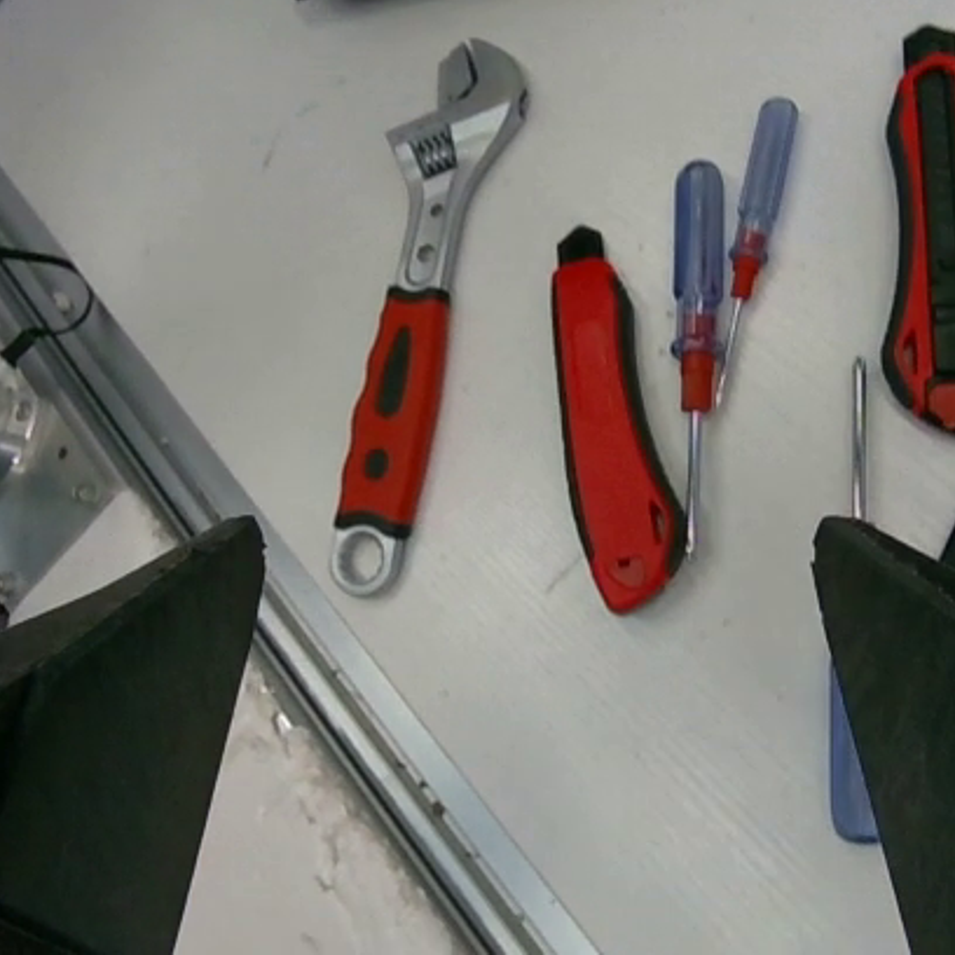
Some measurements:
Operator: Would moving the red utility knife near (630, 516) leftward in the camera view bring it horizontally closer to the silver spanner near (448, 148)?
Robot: yes
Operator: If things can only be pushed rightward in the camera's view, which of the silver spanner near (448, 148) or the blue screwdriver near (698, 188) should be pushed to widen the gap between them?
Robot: the blue screwdriver
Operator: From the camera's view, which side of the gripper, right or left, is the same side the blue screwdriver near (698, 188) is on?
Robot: right
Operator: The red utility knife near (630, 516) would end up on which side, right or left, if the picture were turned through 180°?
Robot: left
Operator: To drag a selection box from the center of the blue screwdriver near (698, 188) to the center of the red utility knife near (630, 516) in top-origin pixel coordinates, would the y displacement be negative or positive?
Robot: positive
